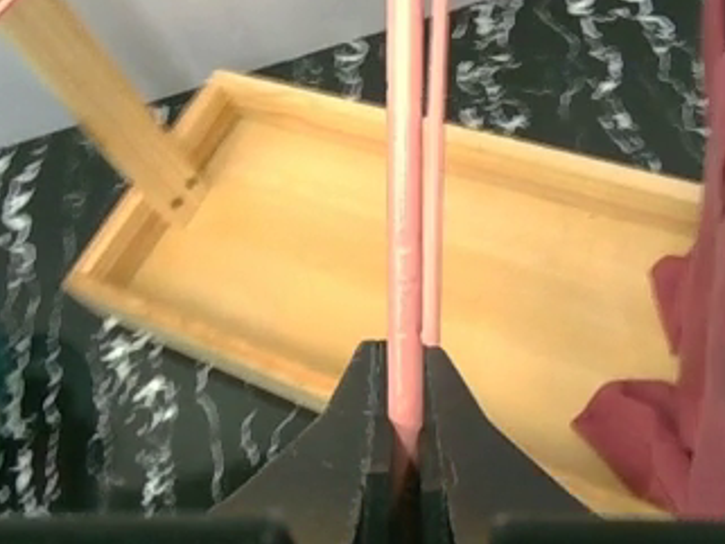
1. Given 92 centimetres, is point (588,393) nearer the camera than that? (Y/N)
Y
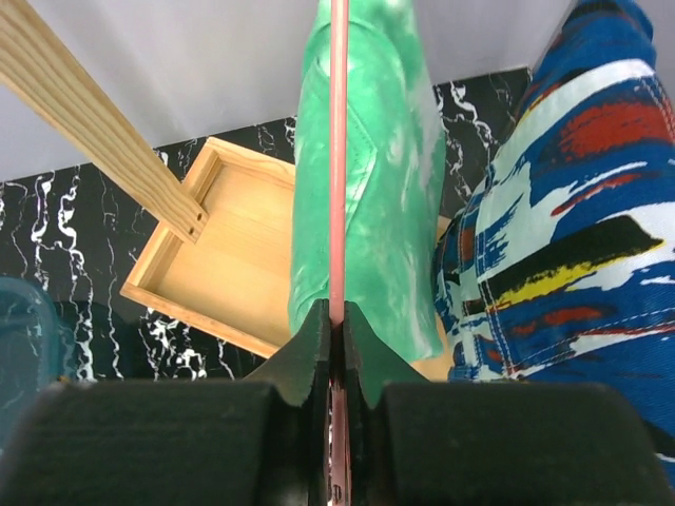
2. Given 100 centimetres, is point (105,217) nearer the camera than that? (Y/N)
Y
